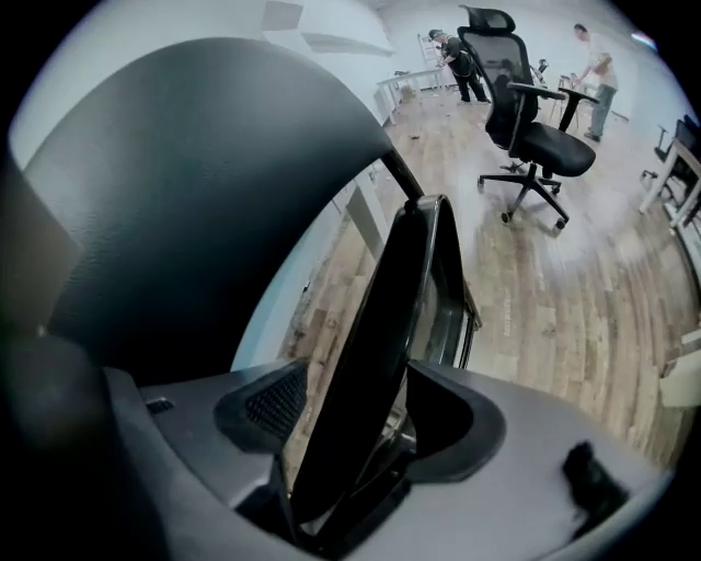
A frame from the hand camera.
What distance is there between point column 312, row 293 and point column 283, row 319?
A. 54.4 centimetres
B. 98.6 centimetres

B.

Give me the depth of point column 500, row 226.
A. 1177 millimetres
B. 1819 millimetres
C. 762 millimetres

C.

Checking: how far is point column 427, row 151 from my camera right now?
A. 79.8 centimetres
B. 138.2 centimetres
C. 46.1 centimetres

B.

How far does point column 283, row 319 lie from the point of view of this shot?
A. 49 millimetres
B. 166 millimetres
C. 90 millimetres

B.

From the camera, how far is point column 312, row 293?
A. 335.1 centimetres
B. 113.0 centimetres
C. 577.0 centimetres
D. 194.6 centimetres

B.

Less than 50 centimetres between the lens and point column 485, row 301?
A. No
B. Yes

A.

